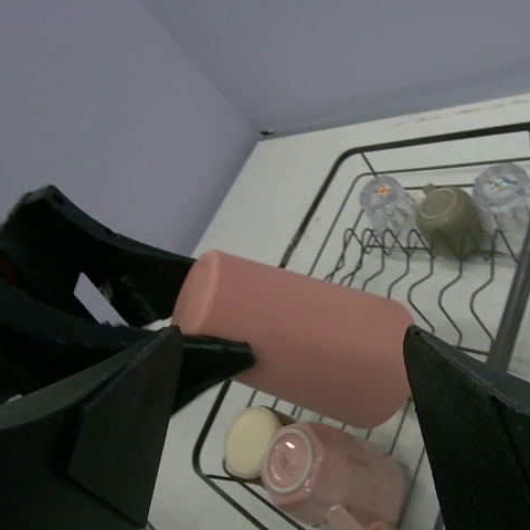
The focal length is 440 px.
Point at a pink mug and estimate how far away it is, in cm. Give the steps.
Pixel: (326, 341)
Edge pixels: (279, 397), (313, 278)
Apparent size = √((313 − 279)² + (397 − 278)²) = 124 px
True size ≈ 6.8 cm
Distance from the camera = focal length × true size / apparent size = 440 × 6.8 / 124 = 24.1 cm
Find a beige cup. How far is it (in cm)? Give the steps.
Pixel: (448, 221)
Edge pixels: (447, 256), (454, 188)
Apparent size = √((454 − 447)² + (256 − 188)²) = 68 px
True size ≈ 7.2 cm
Distance from the camera = focal length × true size / apparent size = 440 × 7.2 / 68 = 46.6 cm
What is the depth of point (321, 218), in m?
0.687
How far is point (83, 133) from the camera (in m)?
0.768
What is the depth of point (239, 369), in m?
0.213
